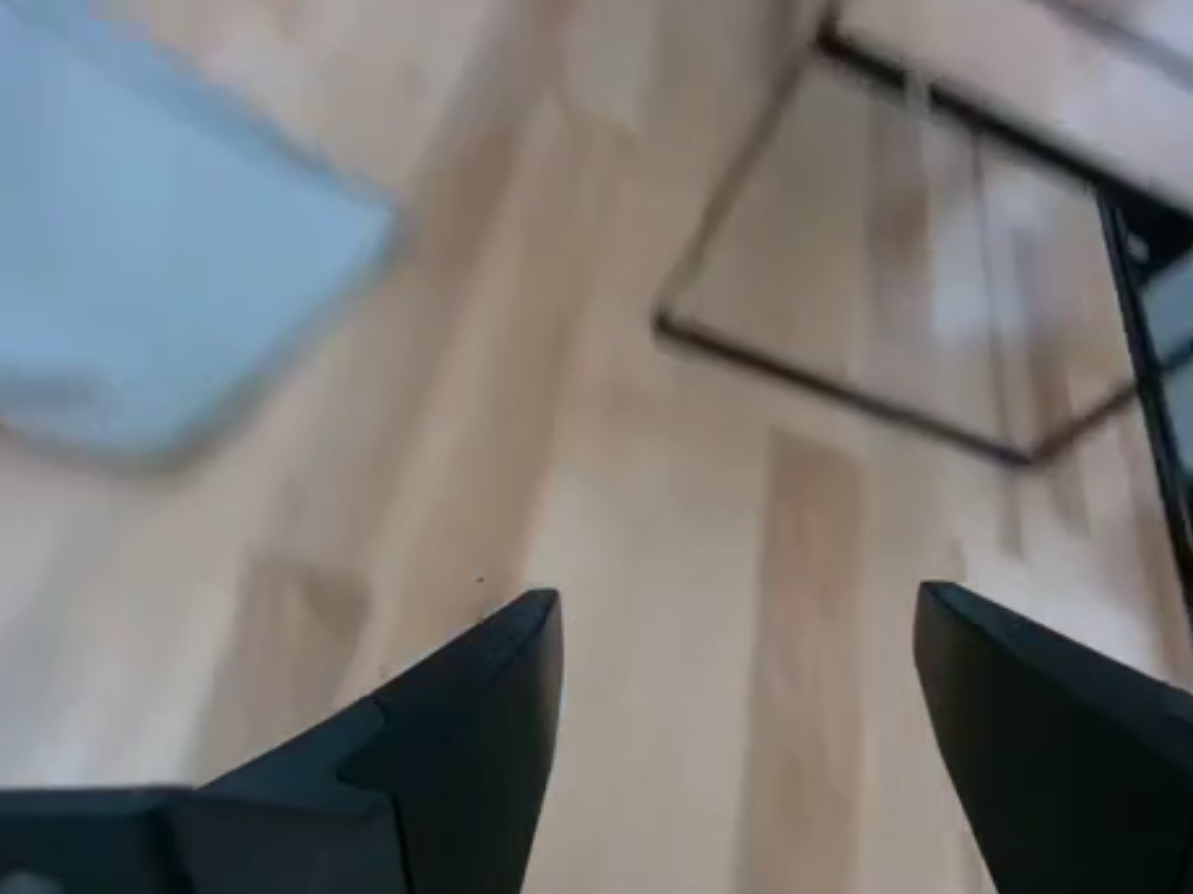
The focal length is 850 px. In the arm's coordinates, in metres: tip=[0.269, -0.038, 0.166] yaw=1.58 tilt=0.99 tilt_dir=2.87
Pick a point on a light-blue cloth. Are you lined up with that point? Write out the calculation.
Light-blue cloth: at (92, 248)
Going straight down, the gripper lands at: (463, 842)
Error right in the picture ~ -0.148 m
Error up in the picture ~ 0.168 m
Picture right, in the arm's axes = (cos(yaw), sin(yaw)) = (cos(1.58), sin(1.58)) = (-0.009, 1.000)
Picture up, in the arm's axes = (-sin(yaw), cos(yaw)) = (-1.000, -0.009)
Move = error right * picture right + error up * picture up = -0.148 * (-0.009, 1.000) + 0.168 * (-1.000, -0.009) = (-0.167, -0.150) m
Goal = tip + move = (0.269, -0.038) + (-0.167, -0.150) = (0.102, -0.188) m
Length of the move = sqrt((-0.167)**2 + (-0.150)**2) = 0.224 m
Lined up (within 0.02 m)? 0.224 >= 0.02, so no
